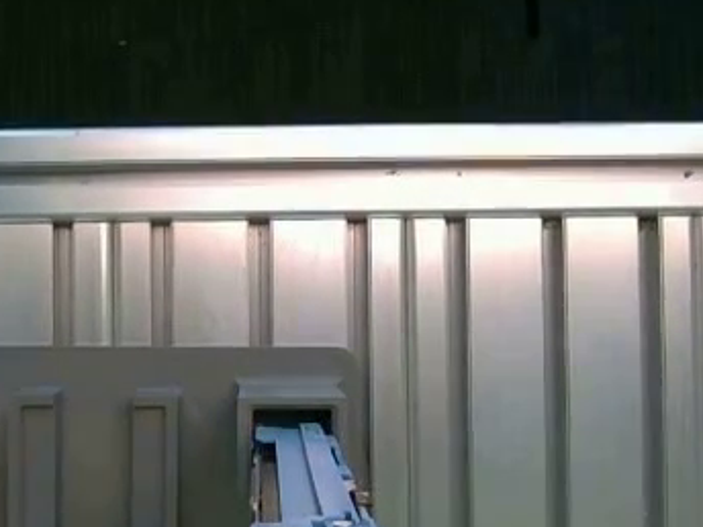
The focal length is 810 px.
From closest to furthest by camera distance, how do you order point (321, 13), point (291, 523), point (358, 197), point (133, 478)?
point (291, 523), point (133, 478), point (358, 197), point (321, 13)

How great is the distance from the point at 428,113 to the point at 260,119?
237mm

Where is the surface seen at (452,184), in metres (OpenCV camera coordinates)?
(0.040, -0.032, 0.336)

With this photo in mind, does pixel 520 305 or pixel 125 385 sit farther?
pixel 520 305

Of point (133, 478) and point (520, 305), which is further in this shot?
point (520, 305)

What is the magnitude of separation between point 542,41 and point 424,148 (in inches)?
36.57

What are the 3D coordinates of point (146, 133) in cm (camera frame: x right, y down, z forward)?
(-8.3, -5.2, 32.0)

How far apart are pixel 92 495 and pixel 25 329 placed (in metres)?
0.07

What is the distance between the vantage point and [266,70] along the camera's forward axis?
1.14m

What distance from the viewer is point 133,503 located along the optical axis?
0.30m

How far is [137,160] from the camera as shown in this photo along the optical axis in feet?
1.05

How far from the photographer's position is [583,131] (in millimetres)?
341

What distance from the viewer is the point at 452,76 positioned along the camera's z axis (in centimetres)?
117.4

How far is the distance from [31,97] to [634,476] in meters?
1.00

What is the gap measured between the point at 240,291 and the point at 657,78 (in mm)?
1045

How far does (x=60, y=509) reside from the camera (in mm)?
301

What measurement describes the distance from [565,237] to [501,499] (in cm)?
10.9

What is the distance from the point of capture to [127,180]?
1.048 feet

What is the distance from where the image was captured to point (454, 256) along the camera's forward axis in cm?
33.7

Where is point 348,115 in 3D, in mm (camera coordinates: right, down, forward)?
(-6, -209, 1156)

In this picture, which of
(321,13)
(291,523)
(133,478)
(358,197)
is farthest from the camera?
(321,13)

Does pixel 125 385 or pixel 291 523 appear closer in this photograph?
pixel 291 523

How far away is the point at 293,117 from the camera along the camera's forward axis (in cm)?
114.7
